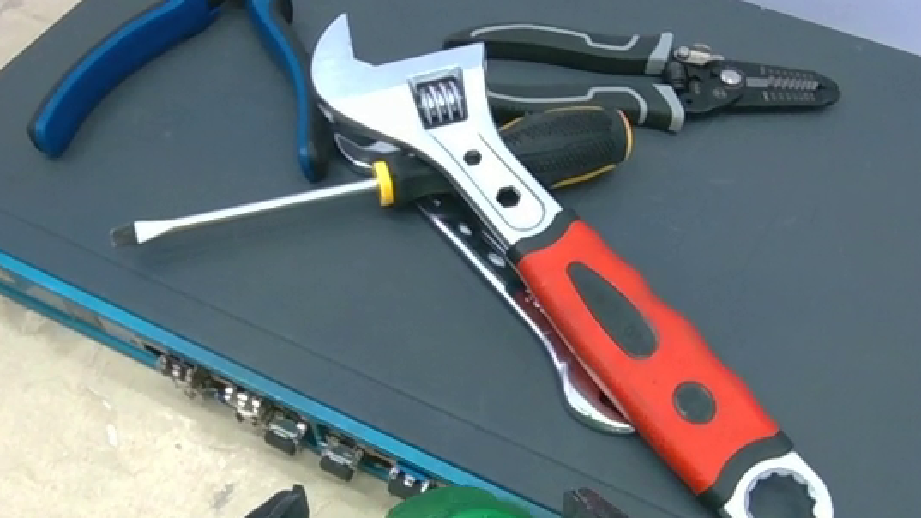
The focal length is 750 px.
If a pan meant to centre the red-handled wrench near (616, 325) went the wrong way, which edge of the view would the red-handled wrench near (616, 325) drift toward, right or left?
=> right
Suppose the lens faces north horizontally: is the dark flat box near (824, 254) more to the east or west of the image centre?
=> east
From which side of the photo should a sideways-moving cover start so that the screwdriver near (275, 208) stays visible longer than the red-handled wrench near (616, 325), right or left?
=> right
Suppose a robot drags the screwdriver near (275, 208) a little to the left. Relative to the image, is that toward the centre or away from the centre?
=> away from the centre
